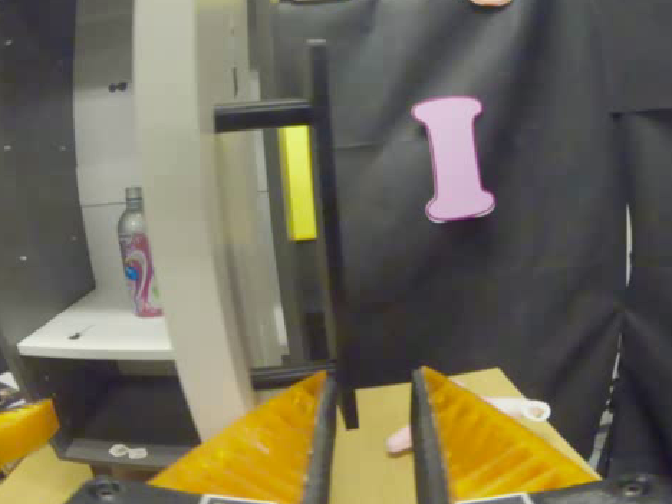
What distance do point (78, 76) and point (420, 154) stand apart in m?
0.740

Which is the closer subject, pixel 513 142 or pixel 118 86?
pixel 118 86

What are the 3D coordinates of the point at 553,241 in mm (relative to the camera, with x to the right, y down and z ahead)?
(520, -16, 1022)

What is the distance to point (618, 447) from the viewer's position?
1.054 meters

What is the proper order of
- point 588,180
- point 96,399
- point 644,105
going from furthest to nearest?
point 588,180
point 644,105
point 96,399

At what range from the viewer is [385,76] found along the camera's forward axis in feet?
3.257

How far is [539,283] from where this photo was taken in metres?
1.042

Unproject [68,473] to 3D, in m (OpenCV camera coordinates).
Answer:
(-0.443, 0.431, 0.591)

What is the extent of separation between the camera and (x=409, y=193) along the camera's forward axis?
1.020m

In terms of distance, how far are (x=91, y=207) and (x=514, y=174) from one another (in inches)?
35.30

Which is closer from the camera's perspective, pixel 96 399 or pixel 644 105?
pixel 96 399

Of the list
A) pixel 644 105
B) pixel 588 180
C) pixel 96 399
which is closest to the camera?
pixel 96 399

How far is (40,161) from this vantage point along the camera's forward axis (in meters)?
0.577

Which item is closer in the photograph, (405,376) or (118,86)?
(118,86)

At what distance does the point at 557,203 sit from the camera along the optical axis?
39.64 inches

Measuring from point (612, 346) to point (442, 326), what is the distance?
0.489 metres

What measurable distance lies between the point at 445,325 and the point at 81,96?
946mm

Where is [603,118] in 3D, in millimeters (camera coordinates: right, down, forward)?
(666, -359, 962)

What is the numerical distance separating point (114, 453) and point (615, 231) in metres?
1.161

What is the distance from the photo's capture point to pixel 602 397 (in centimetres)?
109.4

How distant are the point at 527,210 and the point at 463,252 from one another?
0.631 ft

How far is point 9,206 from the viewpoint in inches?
19.59

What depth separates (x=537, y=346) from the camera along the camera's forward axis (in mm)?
1070
